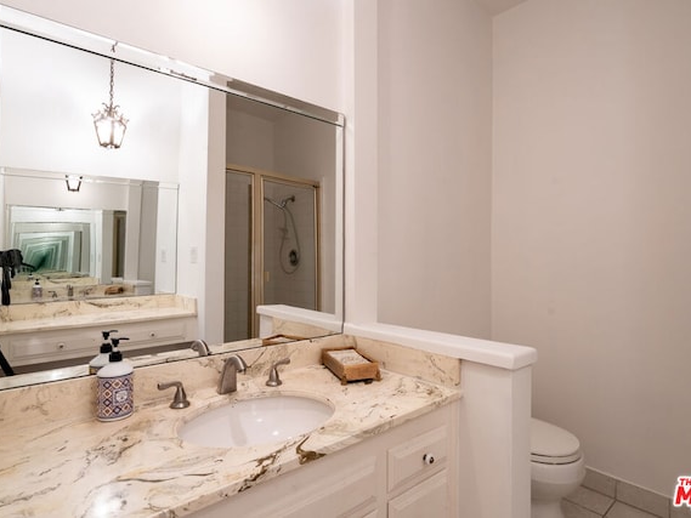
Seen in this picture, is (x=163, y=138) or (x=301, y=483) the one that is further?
(x=163, y=138)

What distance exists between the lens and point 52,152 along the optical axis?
1034 mm

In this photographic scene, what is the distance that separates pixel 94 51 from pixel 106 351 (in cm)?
83

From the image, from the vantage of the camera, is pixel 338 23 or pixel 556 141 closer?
pixel 338 23

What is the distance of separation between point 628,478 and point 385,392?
5.28ft

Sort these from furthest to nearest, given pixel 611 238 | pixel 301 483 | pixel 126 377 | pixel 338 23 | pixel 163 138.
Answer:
pixel 611 238 > pixel 338 23 > pixel 163 138 > pixel 126 377 > pixel 301 483

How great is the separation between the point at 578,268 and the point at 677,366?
61cm

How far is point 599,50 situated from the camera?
2.05m

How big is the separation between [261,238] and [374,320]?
608mm

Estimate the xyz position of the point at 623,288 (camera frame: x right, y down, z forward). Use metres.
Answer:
(1.41, 0.15, 1.95)

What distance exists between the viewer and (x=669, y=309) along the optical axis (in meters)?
1.81

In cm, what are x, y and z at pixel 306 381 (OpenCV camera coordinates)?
(-14, 43, 133)

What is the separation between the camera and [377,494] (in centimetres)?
101

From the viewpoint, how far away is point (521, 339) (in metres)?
2.34

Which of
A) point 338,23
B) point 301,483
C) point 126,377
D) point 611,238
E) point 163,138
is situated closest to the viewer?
point 301,483

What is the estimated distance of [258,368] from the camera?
1357 millimetres

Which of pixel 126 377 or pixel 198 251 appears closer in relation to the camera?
pixel 126 377

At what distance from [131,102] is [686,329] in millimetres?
2430

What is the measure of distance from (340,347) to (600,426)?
4.99ft

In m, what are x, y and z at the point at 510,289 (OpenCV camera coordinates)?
(1.03, 0.19, 2.39)

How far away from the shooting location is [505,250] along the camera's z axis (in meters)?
2.41

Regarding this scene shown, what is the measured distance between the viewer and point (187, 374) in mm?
1186

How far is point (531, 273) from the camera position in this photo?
2.29m
